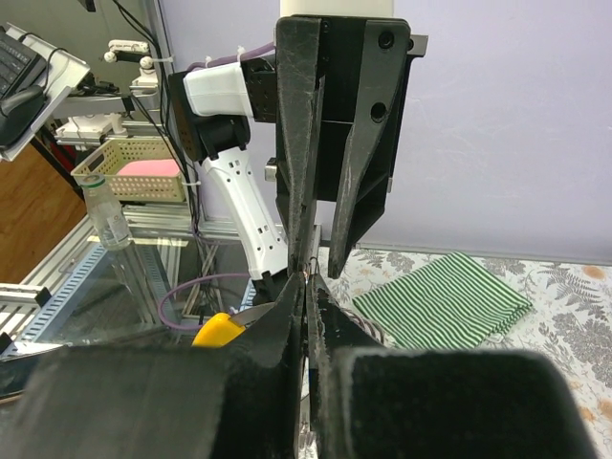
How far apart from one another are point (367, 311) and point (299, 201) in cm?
55.0

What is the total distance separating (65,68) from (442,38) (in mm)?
602

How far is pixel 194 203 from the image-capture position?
86.7 centimetres

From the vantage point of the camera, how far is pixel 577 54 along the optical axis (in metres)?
0.615

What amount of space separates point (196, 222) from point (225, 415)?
89.1 centimetres

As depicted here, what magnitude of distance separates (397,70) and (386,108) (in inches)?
0.71

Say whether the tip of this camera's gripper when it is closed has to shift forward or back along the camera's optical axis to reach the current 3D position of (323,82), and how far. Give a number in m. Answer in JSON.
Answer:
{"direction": "forward", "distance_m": 0.037}

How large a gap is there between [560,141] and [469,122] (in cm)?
17.8

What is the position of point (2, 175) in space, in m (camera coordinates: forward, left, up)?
(1.863, 1.546, 0.294)

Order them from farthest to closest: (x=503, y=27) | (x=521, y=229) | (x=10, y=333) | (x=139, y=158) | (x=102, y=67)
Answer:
(x=102, y=67), (x=139, y=158), (x=521, y=229), (x=10, y=333), (x=503, y=27)

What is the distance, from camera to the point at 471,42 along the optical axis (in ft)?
2.039

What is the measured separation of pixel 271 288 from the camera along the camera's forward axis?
1.788 feet

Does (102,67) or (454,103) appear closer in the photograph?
(454,103)

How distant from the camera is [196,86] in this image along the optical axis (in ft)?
1.500

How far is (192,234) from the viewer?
0.883m

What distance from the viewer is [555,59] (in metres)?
0.623

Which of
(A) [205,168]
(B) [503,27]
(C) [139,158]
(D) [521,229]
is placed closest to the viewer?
(A) [205,168]

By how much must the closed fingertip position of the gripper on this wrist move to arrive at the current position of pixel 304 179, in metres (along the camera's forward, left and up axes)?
(0.020, 0.002, 0.043)

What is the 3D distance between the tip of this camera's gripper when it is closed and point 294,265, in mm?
16

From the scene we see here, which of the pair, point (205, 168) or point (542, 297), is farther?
point (542, 297)

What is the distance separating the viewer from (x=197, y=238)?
2.859ft

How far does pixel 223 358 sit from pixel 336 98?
0.587ft

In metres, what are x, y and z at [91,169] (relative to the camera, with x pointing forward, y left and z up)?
(1.020, 0.599, 0.176)

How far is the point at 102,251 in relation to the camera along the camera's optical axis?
83.1 cm

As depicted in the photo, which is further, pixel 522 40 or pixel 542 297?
pixel 542 297

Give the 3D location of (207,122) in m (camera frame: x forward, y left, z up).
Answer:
(0.510, 0.140, 0.152)

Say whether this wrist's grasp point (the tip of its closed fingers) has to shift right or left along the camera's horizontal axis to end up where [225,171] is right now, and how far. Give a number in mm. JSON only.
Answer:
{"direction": "left", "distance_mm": 119}
